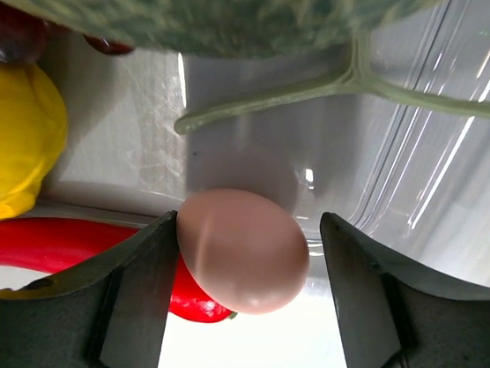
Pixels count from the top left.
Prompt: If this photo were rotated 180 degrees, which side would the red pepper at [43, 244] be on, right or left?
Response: Right

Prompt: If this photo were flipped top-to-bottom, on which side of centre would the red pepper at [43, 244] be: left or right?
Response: Left

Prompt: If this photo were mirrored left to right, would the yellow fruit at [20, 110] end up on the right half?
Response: Yes

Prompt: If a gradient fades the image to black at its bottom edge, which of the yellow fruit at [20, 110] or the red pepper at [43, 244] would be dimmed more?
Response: The red pepper

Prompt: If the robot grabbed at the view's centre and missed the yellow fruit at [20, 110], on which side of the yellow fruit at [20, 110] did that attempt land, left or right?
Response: Right

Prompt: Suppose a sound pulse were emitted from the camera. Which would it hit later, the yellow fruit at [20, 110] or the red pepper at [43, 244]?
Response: The red pepper

